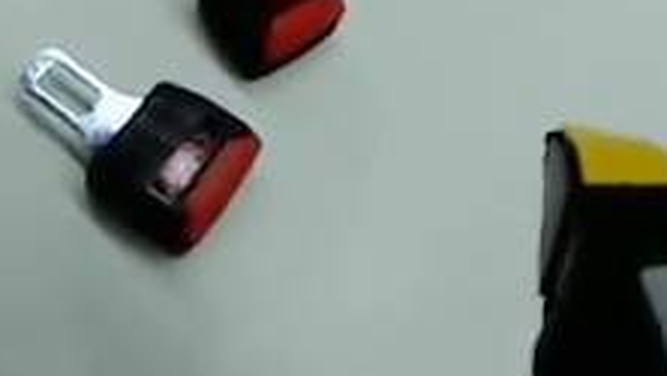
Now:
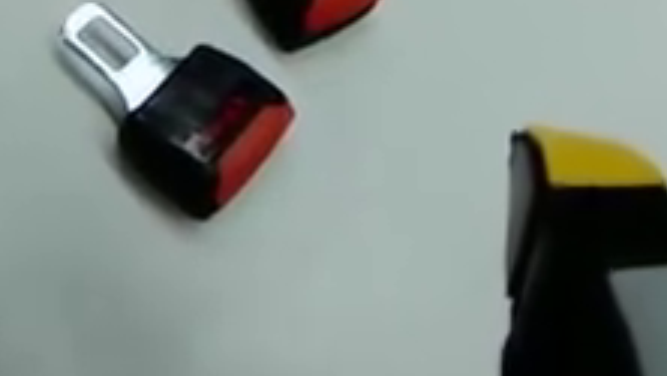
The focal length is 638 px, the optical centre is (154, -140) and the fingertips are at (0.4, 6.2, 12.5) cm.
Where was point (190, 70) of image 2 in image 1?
[153, 109]
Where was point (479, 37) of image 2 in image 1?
[449, 45]
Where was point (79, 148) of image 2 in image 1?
[48, 193]
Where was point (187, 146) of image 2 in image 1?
[154, 186]
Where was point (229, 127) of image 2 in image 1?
[195, 164]
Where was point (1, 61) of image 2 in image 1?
out of view
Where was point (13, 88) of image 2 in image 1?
out of view
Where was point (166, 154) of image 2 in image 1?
[135, 195]
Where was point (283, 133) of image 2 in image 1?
[252, 165]
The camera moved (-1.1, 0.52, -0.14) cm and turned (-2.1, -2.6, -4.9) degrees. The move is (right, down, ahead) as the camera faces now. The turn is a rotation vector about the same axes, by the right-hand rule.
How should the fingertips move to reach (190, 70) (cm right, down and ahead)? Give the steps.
In image 1: (153, 109)
Lens distortion: too large to triangulate
Depth by eye ≈ 21.2 cm
Right of the camera ≈ 1.2 cm
Down from the camera ≈ 7.3 cm
From the fingertips = (right, down, depth) - fingertips = (1.2, 7.3, 21.2) - (0.4, 6.2, 12.5) = (0.8, 1.1, 8.7) cm
Between the fingers? no
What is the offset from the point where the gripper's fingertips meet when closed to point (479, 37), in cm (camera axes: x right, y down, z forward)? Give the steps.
In image 1: (449, 45)
Lens distortion: too large to triangulate
Depth by eye ≈ 27.3 cm
Right of the camera ≈ 15.8 cm
Down from the camera ≈ 8.6 cm
From the fingertips = (right, down, depth) - fingertips = (15.8, 8.6, 27.3) - (0.4, 6.2, 12.5) = (15.4, 2.4, 14.8) cm
Between the fingers? no
